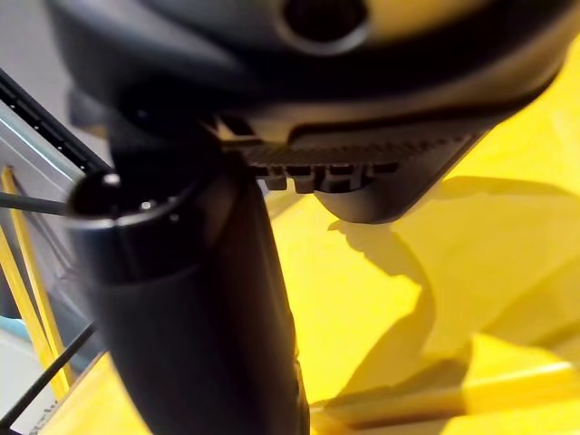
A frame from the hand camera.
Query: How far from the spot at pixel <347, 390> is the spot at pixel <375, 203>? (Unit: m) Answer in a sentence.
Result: It's about 0.085 meters.
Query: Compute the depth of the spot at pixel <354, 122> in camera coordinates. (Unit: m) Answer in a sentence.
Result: Its depth is about 0.050 meters.
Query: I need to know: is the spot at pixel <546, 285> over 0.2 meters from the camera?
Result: no
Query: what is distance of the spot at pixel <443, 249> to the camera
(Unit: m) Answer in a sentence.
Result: It's roughly 0.130 meters from the lens.
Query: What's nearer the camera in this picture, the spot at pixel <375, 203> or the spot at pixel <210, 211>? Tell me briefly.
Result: The spot at pixel <210, 211>, it seems.
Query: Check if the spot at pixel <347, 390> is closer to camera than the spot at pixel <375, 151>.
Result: no
